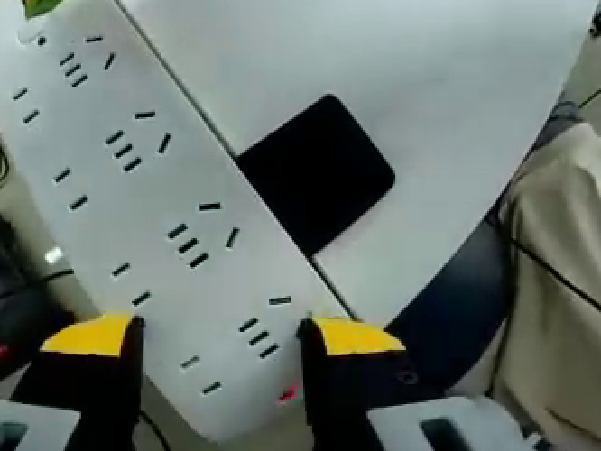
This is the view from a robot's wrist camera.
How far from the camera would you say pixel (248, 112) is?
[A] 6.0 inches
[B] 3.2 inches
A

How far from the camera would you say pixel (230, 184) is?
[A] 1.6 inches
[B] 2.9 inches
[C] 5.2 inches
C

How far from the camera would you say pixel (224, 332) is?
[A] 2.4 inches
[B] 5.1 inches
B

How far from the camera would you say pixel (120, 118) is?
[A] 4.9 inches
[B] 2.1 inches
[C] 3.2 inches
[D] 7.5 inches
A

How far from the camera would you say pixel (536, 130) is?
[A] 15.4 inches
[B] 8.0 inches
B

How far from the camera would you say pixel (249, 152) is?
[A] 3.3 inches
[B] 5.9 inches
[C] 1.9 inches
B

